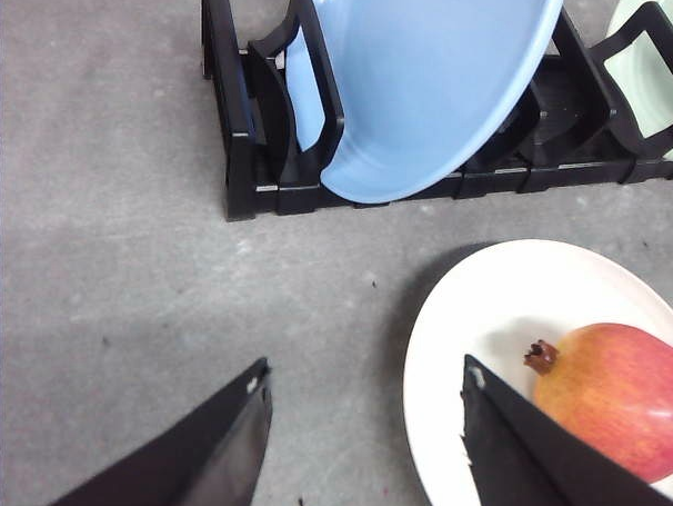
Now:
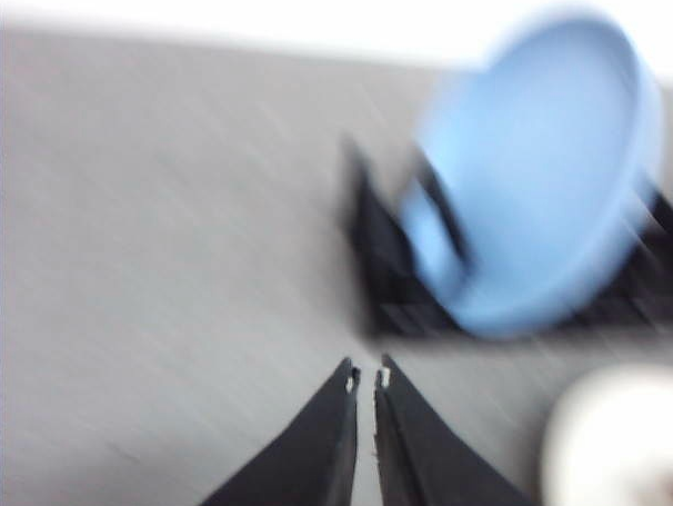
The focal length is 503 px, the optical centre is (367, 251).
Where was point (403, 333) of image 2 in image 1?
[275, 207]
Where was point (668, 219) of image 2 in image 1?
[581, 69]
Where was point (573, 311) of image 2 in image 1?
[465, 175]
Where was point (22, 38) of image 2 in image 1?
out of view
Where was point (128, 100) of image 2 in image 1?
out of view
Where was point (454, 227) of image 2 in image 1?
[329, 85]
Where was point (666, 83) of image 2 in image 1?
out of view
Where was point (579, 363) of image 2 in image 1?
[465, 230]
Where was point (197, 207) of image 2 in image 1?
[8, 38]
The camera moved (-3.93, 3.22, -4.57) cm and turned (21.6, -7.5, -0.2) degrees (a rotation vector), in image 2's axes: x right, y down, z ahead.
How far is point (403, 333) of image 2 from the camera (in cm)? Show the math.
In image 1: (275, 207)
Lens distortion: small
Without the rotation = (275, 207) rotated by (-21.6, 7.5, 0.2) degrees = (340, 400)
Disparity in y = 400 - 333 = 67 px
Pixels from centre = 400 - 251 = 149 px
Depth = (focal length · move down - pixels from centre · move ahead) / disparity = (503 · 3.22 - 149 · (-4.57)) / 67 = (1619.66 - (-680.93)) / 67 = 2300.59 / 67 = 34.3 cm
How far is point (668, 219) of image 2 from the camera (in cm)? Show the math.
In image 1: (581, 69)
Lens distortion: small
Without the rotation = (581, 69) rotated by (-21.6, 7.5, 0.2) degrees = (648, 262)
Disparity in y = 262 - 219 = 43 px
Pixels from centre = 262 - 251 = 11 px
Depth = (focal length · move down - pixels from centre · move ahead) / disparity = (503 · 3.22 - 11 · (-4.57)) / 43 = (1619.66 - (-50.27)) / 43 = 1669.93 / 43 = 38.8 cm
